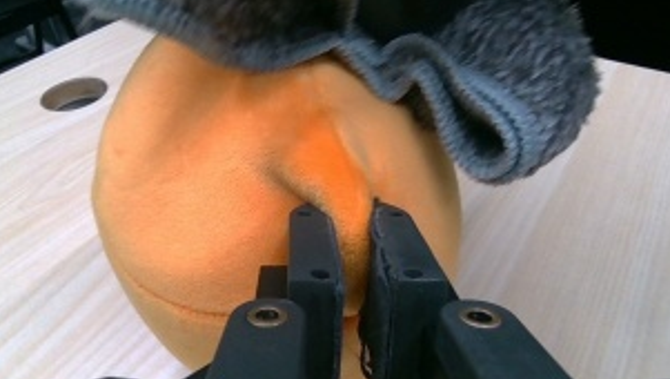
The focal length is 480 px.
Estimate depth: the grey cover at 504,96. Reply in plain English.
It's about 4.7 in away.
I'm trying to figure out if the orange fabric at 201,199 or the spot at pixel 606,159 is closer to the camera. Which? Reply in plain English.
The orange fabric at 201,199 is closest.
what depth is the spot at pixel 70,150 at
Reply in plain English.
12.0 in, roughly.
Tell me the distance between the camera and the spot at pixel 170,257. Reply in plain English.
The camera is 4.0 in from the spot at pixel 170,257.
